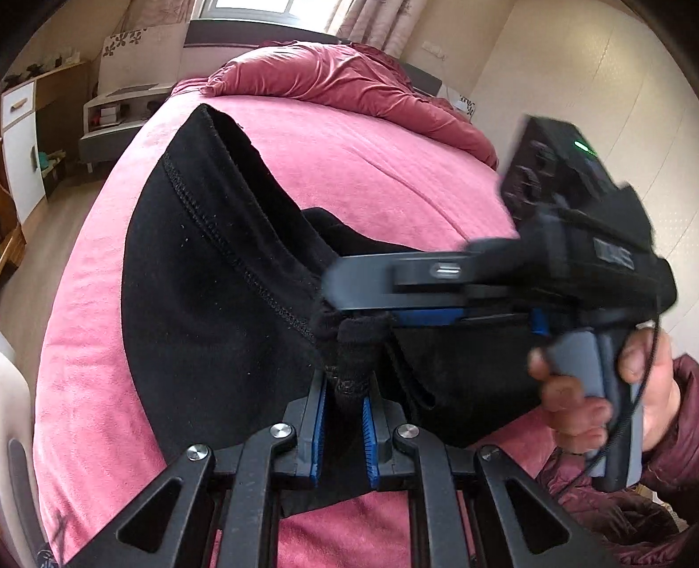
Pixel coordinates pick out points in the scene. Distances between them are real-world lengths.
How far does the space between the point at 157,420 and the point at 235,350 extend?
2.96 inches

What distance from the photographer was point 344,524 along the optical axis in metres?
0.124

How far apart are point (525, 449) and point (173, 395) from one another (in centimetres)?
32.0

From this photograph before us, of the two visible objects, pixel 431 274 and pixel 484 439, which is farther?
pixel 484 439

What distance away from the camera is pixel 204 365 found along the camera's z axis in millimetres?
147

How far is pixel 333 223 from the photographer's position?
0.261 m

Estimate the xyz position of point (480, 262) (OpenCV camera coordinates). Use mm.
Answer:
(42, -8, 80)

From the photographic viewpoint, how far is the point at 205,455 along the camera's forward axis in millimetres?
56

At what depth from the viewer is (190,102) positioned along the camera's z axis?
62.2 centimetres

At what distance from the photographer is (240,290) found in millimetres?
154

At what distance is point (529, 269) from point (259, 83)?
3.577 feet

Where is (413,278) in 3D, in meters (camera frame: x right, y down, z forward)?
(0.020, -0.002, 0.085)

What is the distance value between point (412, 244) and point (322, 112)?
72.6 centimetres

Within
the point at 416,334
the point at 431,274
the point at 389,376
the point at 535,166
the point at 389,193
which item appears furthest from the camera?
the point at 389,193

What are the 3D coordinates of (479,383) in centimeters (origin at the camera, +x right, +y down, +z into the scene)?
(11.2, 8.4, 20.4)

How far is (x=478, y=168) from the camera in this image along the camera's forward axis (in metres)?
1.054

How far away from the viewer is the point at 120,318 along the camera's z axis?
161 millimetres

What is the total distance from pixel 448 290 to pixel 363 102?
46.47 inches

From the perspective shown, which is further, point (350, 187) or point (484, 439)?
point (350, 187)

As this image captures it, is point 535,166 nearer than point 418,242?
Yes

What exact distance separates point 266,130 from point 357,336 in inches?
23.00

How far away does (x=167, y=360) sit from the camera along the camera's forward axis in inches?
5.66

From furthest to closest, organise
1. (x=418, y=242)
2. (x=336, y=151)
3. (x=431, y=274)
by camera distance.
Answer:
(x=336, y=151)
(x=418, y=242)
(x=431, y=274)
